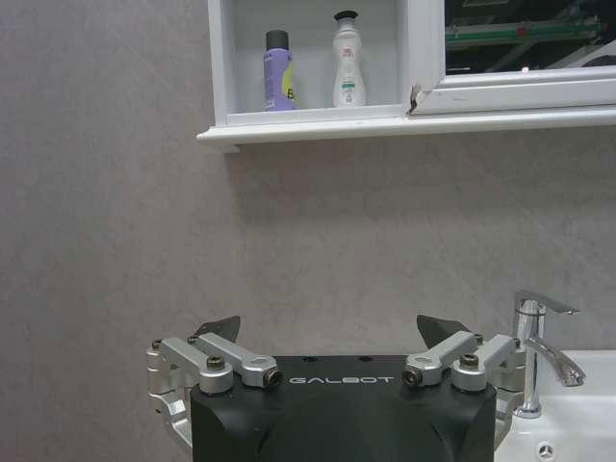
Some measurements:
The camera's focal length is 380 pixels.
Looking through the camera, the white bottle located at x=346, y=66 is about 56.0 centimetres away.
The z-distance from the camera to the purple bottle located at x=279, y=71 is 55.6 centimetres.
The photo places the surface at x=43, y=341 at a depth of 71.9 centimetres.
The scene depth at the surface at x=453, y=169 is 61.9 centimetres.
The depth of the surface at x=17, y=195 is 69.2 centimetres.
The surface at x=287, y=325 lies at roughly 67.6 centimetres from the camera.
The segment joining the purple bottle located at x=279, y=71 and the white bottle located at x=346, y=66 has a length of 10.0 centimetres.
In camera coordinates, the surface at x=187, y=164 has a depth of 66.2 centimetres.
